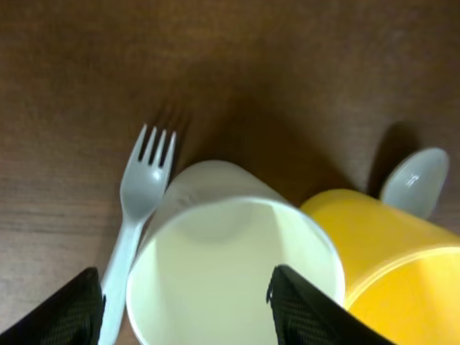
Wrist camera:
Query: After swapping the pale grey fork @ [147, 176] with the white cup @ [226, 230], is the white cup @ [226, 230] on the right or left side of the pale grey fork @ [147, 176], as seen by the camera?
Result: left
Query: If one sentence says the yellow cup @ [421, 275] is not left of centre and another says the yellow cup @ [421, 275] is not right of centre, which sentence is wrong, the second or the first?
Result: the second
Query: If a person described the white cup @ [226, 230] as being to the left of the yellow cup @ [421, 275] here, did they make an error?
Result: no
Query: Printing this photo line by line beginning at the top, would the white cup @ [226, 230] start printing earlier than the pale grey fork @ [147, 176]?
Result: no
